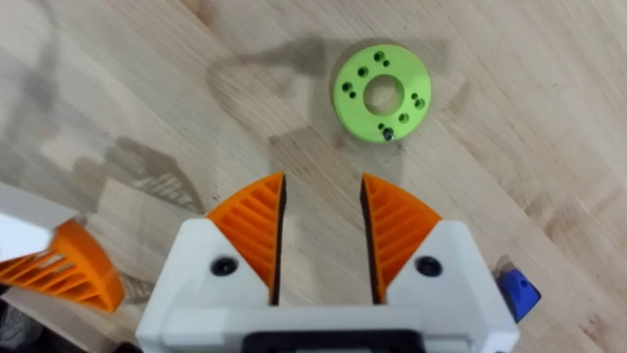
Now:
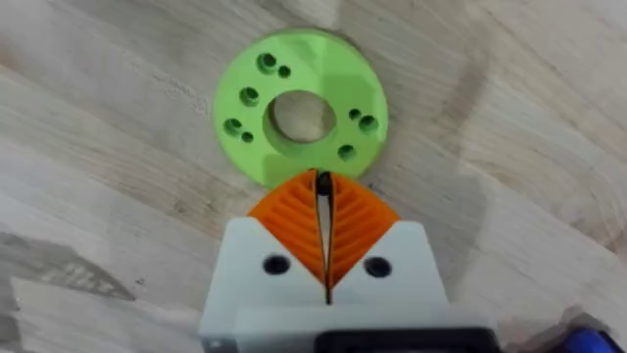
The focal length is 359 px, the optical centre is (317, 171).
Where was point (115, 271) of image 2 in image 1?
[200, 185]
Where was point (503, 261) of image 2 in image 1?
[467, 214]
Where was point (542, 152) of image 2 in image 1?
[495, 141]
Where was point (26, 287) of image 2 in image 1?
[117, 190]
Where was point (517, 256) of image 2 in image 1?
[475, 211]
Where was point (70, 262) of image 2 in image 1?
[167, 172]
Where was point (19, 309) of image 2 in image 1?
[96, 211]
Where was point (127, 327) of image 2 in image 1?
hidden
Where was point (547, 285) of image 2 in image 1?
[490, 237]
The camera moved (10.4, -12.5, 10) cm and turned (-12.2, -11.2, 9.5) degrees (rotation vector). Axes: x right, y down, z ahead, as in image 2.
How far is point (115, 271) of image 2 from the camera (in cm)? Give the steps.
Same point in image 1: (200, 185)
Lens distortion: small
Without the rotation = (200, 185) rotated by (12.2, 11.2, -9.5) degrees = (271, 122)
Disparity in x = 271 - 115 = 156 px
Pixels from centre = 271 - 317 = -46 px
Depth = (focal length * move right - pixels from centre * move ahead) / disparity = (359 * 10.4 - (-46) * 10) / 156 = (3733.6 - (-460)) / 156 = 4193.6 / 156 = 26.9 cm
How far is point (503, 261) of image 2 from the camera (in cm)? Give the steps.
Same point in image 1: (467, 214)
Lens distortion: small
Without the rotation = (467, 214) rotated by (12.2, 11.2, -9.5) degrees = (558, 103)
Disparity in y = 103 - 261 = -158 px
Pixels from centre = 103 - 171 = -68 px
Depth = (focal length * move down - pixels from centre * move ahead) / disparity = (359 * (-12.5) - (-68) * 10) / (-158) = (-4487.5 - (-680)) / (-158) = -3807.5 / (-158) = 24.1 cm
